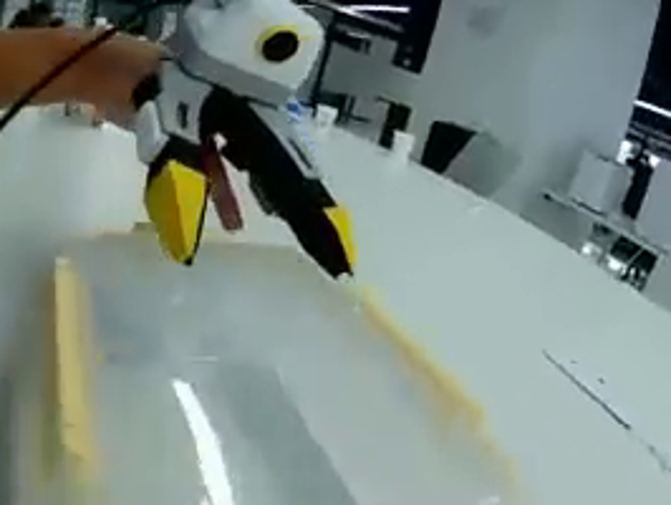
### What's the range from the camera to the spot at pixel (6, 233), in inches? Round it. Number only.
16

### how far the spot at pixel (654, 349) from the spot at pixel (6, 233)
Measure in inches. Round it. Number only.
32

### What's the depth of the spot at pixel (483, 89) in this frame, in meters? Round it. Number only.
3.25

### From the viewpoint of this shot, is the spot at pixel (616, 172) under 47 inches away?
nope

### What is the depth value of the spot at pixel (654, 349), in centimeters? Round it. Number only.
66

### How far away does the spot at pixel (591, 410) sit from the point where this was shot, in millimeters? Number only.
416

